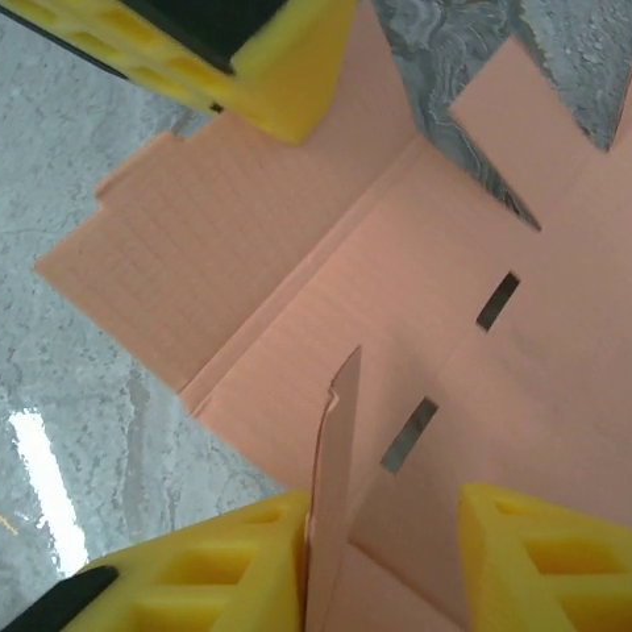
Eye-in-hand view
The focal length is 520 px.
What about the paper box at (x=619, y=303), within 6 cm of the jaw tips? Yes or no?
no
